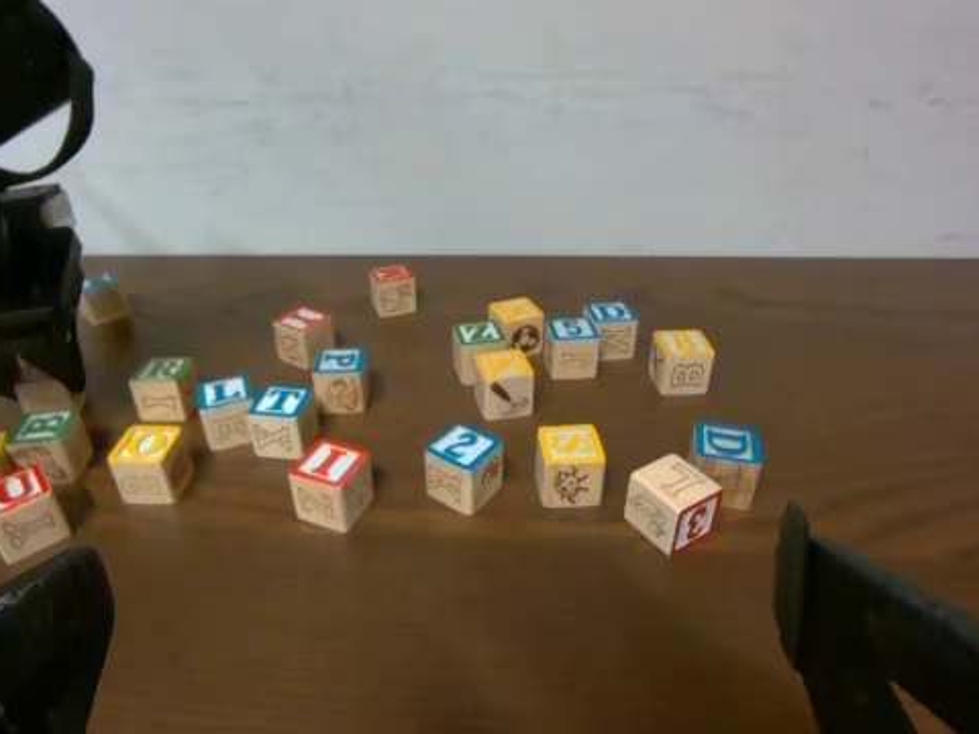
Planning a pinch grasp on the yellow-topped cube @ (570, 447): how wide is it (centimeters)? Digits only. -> 3.2
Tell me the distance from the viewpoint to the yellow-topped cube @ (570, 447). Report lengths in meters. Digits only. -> 0.328
